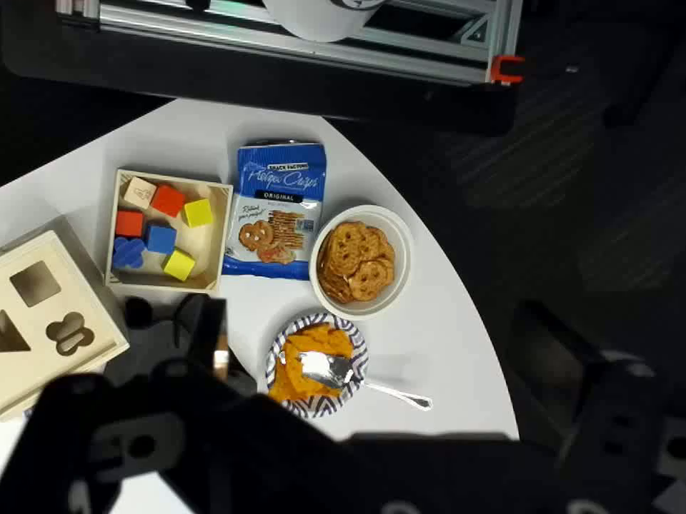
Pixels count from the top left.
Before I do anything, I need to know how wide the blue snack bag at column 276, row 203 is. Use millimetres.
Around 119 millimetres, I'd say.

Estimate the actual length of the blue snack bag at column 276, row 203. Use millimetres.
I'd say 173 millimetres.

What distance is the white bowl at column 405, row 258 from the camera at? Use millimetres.
Close to 716 millimetres.

What is the distance between the camera and the metal utensil at column 330, row 368? Use millimetres.
I'd say 742 millimetres.

